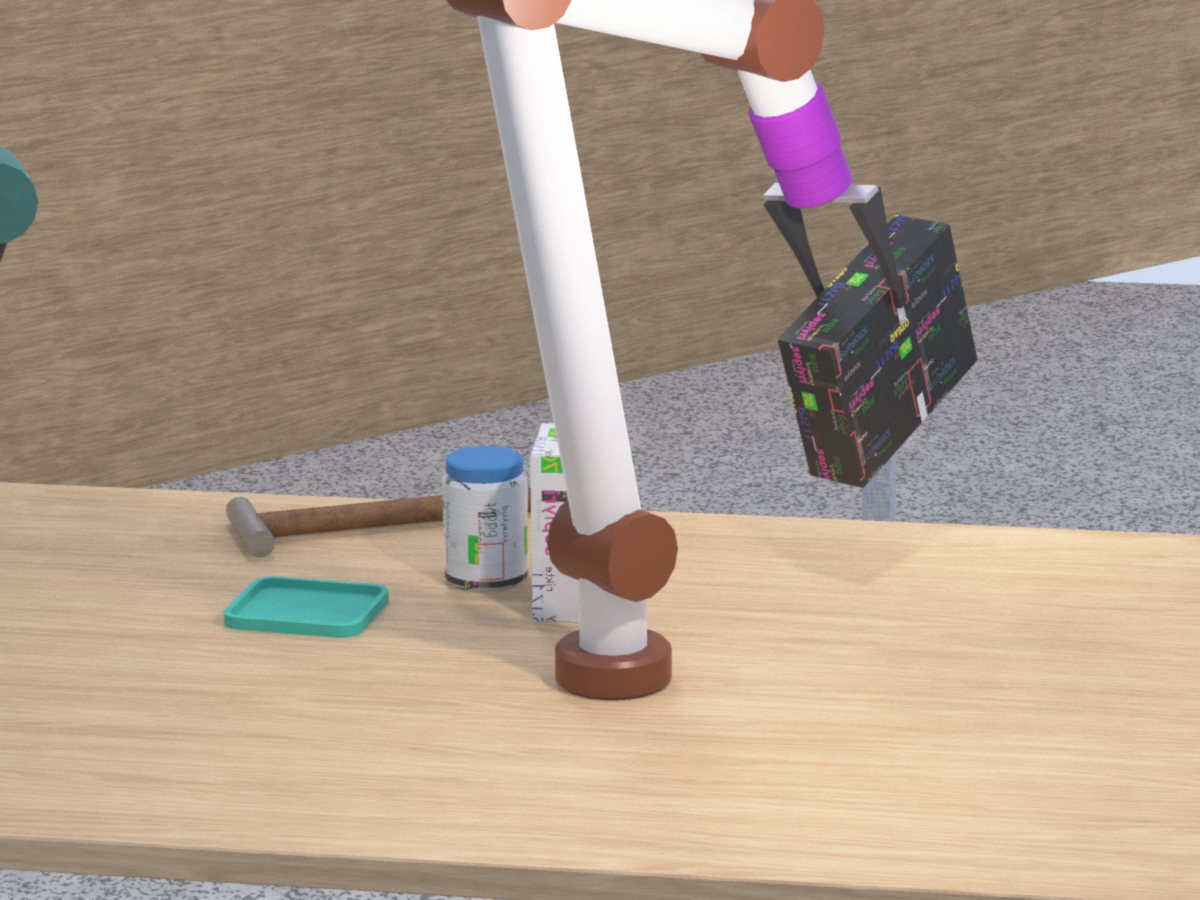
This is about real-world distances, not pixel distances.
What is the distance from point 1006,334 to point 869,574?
413.4cm

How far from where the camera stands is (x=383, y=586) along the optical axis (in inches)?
146.84

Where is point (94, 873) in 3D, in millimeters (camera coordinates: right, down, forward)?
(-403, 338, 3203)

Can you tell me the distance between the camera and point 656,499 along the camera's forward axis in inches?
272.08

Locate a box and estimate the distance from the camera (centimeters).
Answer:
[878,353], 357.9 centimeters

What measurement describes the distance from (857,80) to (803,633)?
4214 millimetres

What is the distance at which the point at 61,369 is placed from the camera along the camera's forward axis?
684.5 centimetres

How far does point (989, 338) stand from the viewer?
7.842 m

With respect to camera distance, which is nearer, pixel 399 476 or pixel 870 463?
pixel 870 463

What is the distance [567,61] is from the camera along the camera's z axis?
288.24 inches

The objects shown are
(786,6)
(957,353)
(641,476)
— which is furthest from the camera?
(641,476)

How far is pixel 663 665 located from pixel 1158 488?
11.719 feet

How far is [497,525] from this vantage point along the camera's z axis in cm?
372.3

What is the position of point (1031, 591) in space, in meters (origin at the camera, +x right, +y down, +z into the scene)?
(0.401, 0.132, 3.735)

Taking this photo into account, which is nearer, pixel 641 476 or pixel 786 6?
pixel 786 6

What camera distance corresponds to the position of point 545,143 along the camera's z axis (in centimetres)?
329.8

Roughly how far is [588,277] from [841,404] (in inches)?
12.27

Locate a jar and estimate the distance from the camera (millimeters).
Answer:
(485, 519), 3719 millimeters

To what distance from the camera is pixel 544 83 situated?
328.0 cm
